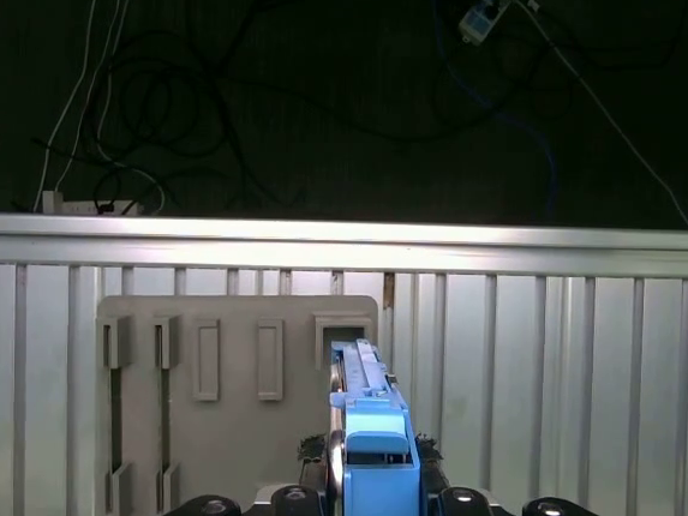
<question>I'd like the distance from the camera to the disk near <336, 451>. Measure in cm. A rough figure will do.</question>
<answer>13</answer>
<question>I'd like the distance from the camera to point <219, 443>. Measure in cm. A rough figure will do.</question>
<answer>35</answer>
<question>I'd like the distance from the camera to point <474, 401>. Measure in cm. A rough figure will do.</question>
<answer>37</answer>
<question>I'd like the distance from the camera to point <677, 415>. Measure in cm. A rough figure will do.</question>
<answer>38</answer>
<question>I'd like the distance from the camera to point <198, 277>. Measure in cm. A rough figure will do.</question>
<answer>36</answer>
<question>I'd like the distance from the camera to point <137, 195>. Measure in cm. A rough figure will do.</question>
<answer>118</answer>
